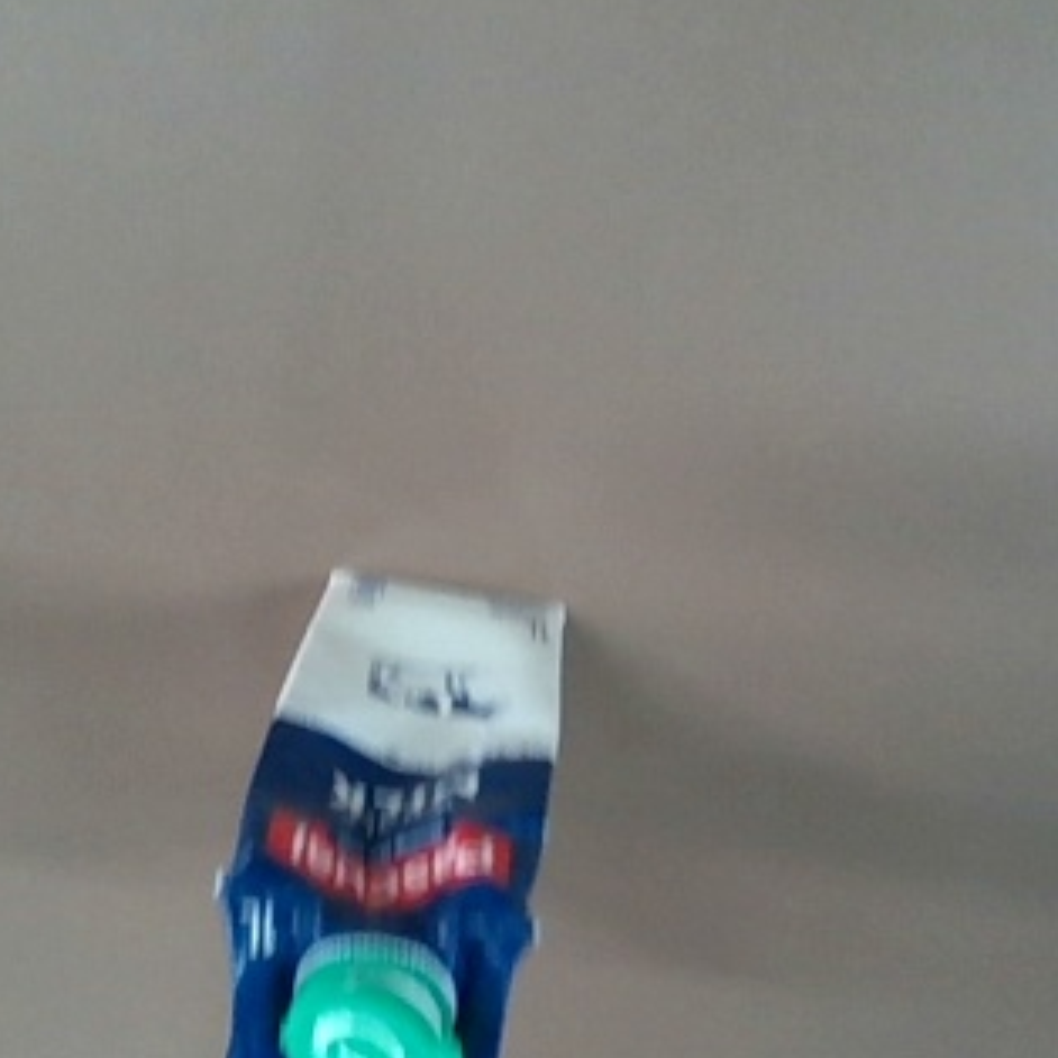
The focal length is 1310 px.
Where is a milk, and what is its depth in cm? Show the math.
Position in the image: (389, 914)
Edge pixels: (219, 889), (533, 933)
Span in the image = sqrt((533 - 219)^2 + (933 - 889)^2) = 317 px
True span: about 5.9 cm
Depth = focal length * true span / span in the image = 1310 * 5.9 / 317 = 24.4 cm
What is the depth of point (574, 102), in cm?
35.0
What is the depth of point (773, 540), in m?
0.40
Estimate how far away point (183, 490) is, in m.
0.40
